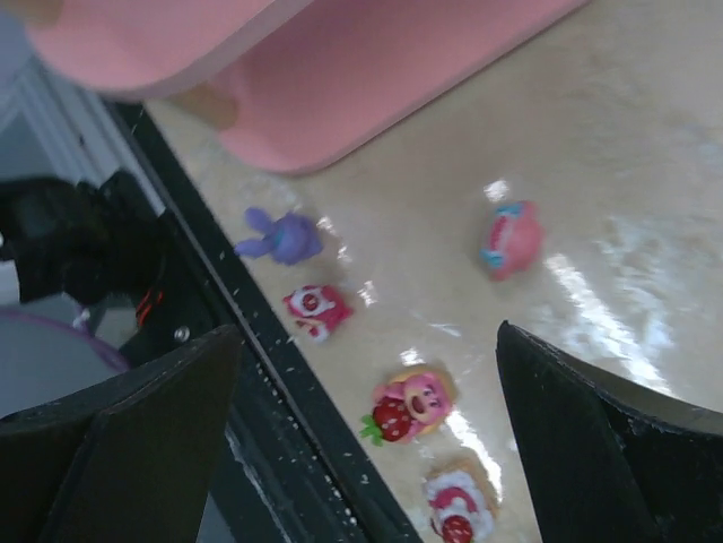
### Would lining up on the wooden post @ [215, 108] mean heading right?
No

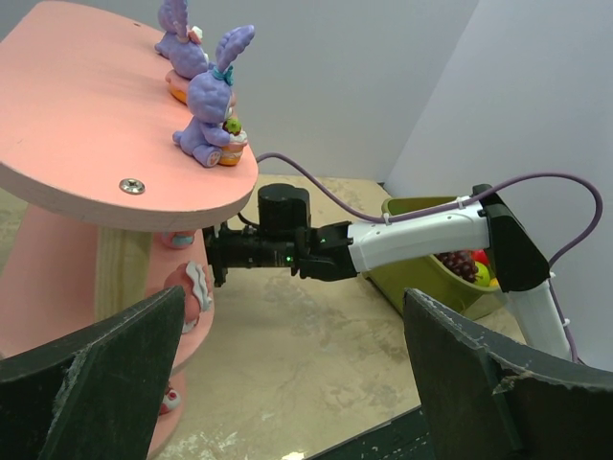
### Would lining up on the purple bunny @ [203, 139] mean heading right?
No

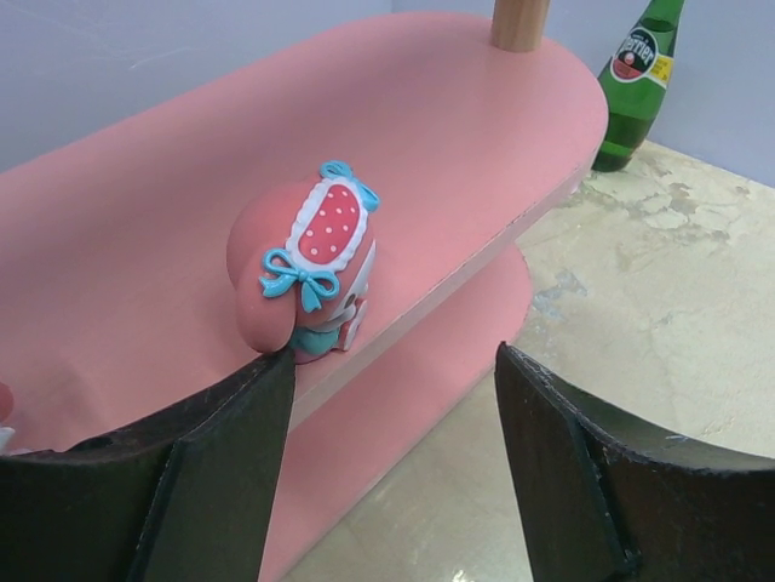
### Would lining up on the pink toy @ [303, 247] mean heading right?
No

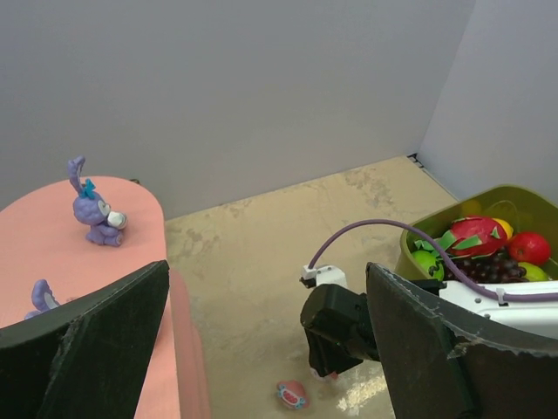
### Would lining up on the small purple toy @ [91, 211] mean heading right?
No

